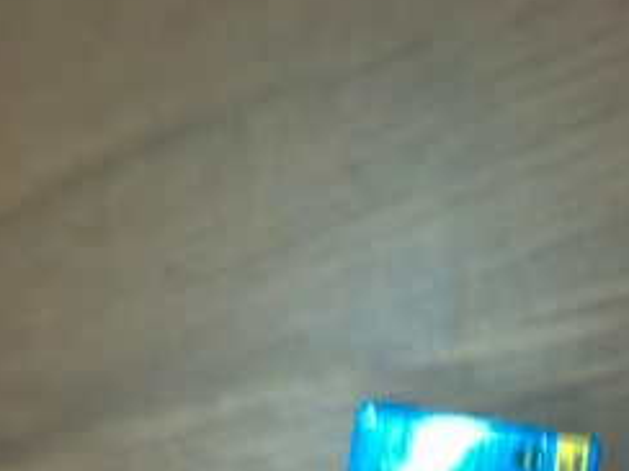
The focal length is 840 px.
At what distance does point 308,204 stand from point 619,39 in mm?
137

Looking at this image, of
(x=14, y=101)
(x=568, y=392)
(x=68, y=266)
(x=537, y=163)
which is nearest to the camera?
(x=568, y=392)

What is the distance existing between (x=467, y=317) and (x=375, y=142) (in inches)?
3.13

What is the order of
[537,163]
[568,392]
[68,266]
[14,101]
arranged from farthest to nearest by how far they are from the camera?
1. [14,101]
2. [68,266]
3. [537,163]
4. [568,392]

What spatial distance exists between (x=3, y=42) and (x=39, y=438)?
177 millimetres

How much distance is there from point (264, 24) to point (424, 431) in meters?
0.184

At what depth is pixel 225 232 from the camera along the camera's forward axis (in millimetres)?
342

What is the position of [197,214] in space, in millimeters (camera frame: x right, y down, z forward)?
(-48, -8, 346)

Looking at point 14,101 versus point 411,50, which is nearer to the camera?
point 411,50

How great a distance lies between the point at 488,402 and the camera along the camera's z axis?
1.012ft

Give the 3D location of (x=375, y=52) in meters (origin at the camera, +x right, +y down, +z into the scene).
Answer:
(0.025, -0.074, 0.350)

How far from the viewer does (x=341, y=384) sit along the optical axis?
1.047 ft

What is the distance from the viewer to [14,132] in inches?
14.51

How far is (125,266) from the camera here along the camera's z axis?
1.133 feet

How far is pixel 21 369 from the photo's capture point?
13.47 inches

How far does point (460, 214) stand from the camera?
0.328 metres

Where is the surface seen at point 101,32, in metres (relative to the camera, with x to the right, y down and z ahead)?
(-0.093, -0.088, 0.373)

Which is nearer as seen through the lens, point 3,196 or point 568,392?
point 568,392

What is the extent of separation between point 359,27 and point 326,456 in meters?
0.175

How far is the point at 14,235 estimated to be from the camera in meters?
0.357

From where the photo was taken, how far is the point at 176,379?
0.330 meters

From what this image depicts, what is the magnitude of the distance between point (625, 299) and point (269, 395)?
0.139 meters

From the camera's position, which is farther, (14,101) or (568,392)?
(14,101)
